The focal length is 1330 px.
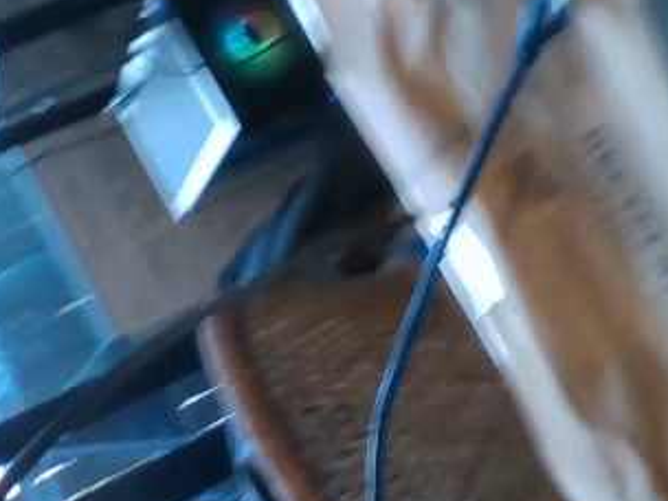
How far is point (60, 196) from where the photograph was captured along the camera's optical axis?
2469 millimetres

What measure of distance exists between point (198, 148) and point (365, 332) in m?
0.47

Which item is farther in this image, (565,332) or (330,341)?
(330,341)

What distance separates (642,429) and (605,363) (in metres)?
0.03

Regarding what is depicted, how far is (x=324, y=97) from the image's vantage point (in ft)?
6.19

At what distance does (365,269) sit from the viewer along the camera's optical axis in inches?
75.73

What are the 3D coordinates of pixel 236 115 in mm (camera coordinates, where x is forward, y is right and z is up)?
(1819, -133, 184)

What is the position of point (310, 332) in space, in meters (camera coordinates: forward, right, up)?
(1.665, -0.028, -0.103)

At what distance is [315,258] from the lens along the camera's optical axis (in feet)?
6.27

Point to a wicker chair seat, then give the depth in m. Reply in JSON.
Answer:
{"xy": [451, 453], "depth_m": 1.646}

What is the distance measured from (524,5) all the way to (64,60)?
1.53 meters

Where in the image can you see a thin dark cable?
(412, 306)

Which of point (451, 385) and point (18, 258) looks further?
point (18, 258)

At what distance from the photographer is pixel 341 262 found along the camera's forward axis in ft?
6.23

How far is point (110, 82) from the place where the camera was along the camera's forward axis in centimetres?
215.5

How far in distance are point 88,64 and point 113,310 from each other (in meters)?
0.62

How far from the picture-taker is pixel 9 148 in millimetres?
2314

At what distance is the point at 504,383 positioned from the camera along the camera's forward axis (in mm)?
1715
